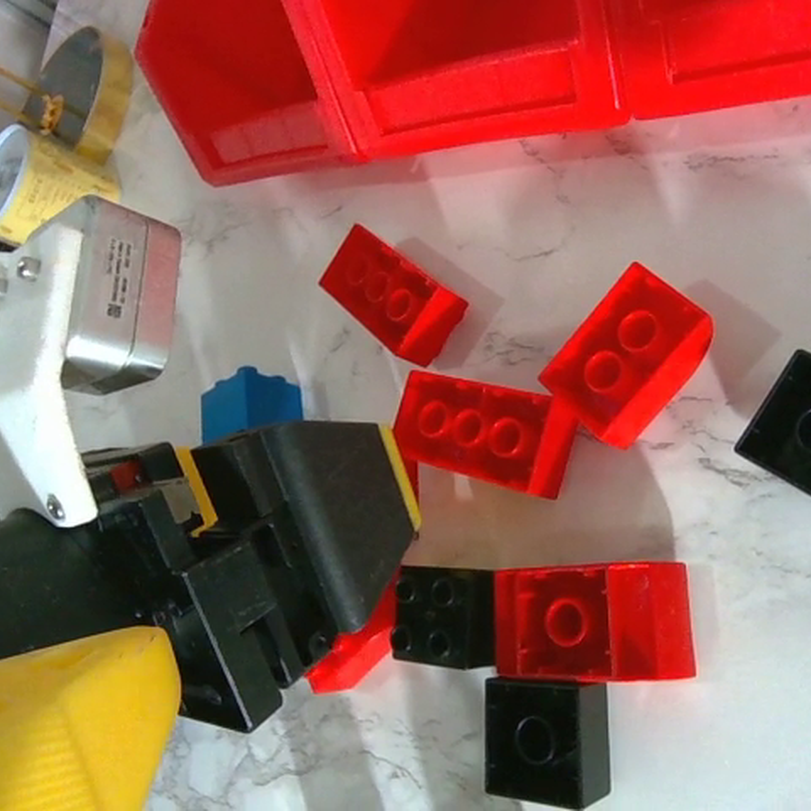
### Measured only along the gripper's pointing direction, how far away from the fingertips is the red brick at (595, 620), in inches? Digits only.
3.0

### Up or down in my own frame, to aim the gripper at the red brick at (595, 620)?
down

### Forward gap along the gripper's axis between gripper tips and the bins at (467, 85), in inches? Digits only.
7.6

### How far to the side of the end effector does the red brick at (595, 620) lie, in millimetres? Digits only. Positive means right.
26

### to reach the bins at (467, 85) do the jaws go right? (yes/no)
No

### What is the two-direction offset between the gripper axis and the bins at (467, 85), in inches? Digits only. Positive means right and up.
-0.6, 3.1

